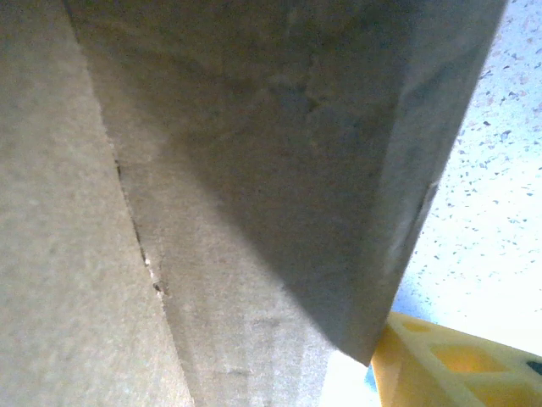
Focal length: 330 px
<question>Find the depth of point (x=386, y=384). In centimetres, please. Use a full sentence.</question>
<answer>Point (x=386, y=384) has a depth from the camera of 8 centimetres.</answer>
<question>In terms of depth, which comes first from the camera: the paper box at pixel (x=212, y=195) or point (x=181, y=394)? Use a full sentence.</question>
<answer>When the paper box at pixel (x=212, y=195) and point (x=181, y=394) are compared by distance to the camera, the closer is the paper box at pixel (x=212, y=195).</answer>
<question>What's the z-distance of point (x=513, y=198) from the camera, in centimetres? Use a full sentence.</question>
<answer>Point (x=513, y=198) has a depth from the camera of 20 centimetres.</answer>
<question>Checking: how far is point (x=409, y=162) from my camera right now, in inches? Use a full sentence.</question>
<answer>The distance between the lens and point (x=409, y=162) is 2 inches.</answer>
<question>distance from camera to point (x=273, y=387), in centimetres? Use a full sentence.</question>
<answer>Point (x=273, y=387) is at a depth of 10 centimetres.</answer>
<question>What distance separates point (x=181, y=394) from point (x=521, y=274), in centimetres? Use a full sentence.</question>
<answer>The vector from point (x=181, y=394) to point (x=521, y=274) has a length of 24 centimetres.</answer>
